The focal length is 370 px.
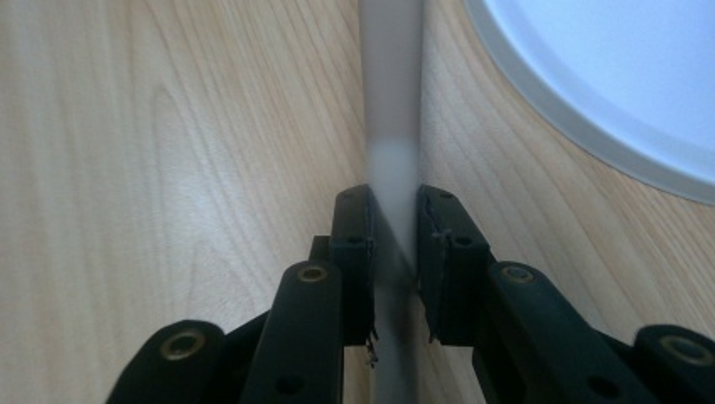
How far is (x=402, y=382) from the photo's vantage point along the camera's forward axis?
0.287 ft

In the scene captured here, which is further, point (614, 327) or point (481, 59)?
point (481, 59)

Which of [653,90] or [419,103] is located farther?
[653,90]

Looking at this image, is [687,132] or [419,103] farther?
[687,132]

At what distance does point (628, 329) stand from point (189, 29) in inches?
7.14

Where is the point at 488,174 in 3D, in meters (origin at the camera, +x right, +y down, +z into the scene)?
(0.044, -0.009, 0.124)

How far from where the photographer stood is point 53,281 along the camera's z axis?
0.113 metres

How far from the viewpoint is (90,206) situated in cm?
12.0

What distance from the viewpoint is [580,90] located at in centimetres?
12.1

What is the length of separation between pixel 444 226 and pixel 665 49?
0.379ft

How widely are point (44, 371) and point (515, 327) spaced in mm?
130

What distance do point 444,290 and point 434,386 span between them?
0.035 metres

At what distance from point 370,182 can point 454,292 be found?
0.035m

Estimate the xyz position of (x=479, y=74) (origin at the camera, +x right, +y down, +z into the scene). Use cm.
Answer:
(4.5, -4.6, 13.4)

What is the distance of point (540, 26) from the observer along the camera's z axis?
0.128 metres

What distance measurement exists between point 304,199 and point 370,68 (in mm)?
47

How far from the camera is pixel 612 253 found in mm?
117

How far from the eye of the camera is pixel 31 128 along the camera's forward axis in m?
0.126

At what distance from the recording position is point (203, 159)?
124 millimetres

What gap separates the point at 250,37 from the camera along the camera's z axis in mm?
137

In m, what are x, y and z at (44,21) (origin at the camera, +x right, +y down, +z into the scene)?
(-0.118, -0.068, 0.137)
